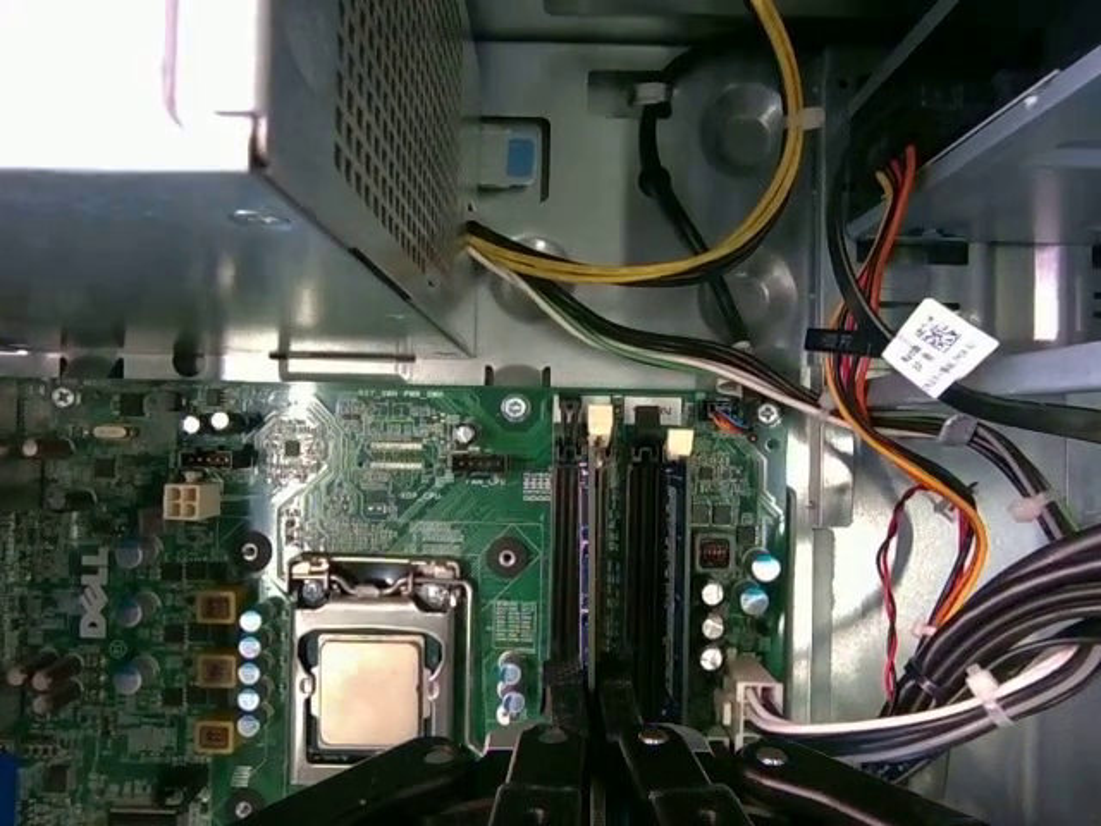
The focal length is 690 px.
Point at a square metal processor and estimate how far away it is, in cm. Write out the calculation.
Pixel: (369, 701)
Endpoints: (369, 635), (369, 747)
Apparent size = 747 - 635 = 112 px
True size ~ 3.2 cm
Distance from the camera = focal length * true size / apparent size = 690 * 3.2 / 112 = 19.7 cm
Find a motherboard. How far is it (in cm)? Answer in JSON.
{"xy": [269, 584], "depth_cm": 19.6}
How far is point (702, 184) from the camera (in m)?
0.21
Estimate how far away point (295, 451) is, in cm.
19.7
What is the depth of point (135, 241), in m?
0.08
